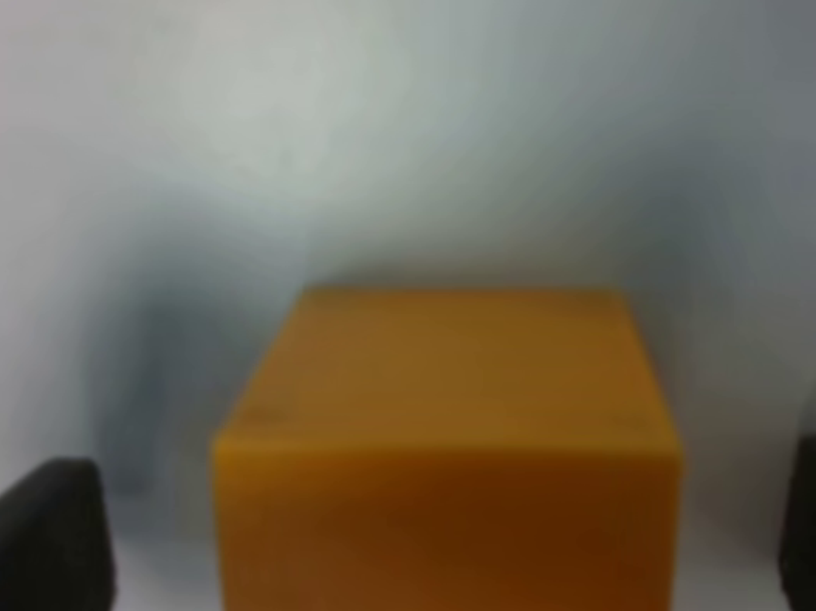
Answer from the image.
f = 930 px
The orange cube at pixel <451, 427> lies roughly 0.04 metres from the fingertips.
